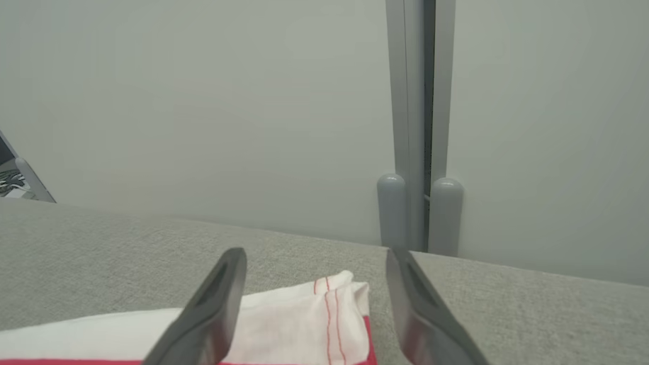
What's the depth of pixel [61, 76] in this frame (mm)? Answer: Roughly 657 millimetres
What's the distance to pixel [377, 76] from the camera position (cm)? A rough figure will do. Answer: Roughly 43 centimetres
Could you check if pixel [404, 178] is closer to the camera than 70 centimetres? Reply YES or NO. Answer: YES
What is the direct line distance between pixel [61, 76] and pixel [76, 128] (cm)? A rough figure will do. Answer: Roughly 11 centimetres
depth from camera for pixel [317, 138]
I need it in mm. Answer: Roughly 500 millimetres
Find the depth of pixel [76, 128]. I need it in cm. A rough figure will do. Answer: Roughly 72 centimetres
